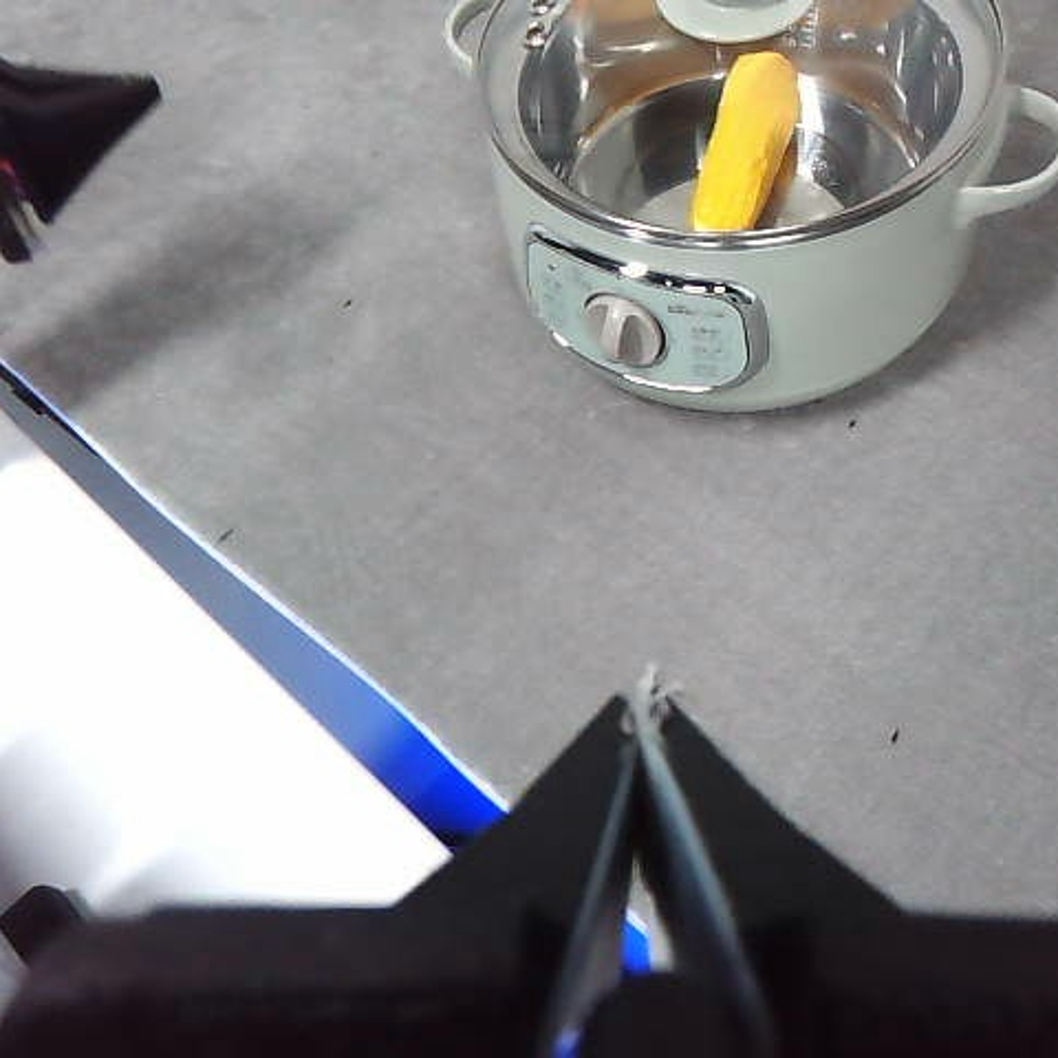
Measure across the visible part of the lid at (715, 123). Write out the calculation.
Physical size ≈ 20.8 cm
Endpoints: (492, 123), (981, 123)
Size in pixels = 981 − 492 = 489 px
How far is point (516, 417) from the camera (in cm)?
52.4
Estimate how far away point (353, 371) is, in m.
0.546
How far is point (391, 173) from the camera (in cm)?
61.3
